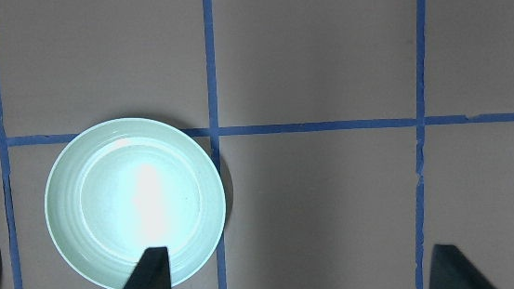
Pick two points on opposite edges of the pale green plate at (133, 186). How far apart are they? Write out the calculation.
Real size ≈ 19.5 cm
Edges: (46, 211), (224, 194)
Size in the image = √((224 - 46)² + (211 - 194)²) = 179 px
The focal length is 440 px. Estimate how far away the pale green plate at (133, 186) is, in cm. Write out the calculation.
Depth = focal length × real size / size in the image = 440 × 19.5 / 179 = 47.9 cm
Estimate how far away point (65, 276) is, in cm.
50.8
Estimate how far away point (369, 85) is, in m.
0.494
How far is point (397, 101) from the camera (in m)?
0.498
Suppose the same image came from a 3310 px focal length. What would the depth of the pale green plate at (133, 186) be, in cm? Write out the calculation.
Depth = focal length × real size / size in the image = 3310 × 19.5 / 179 = 360.6 cm
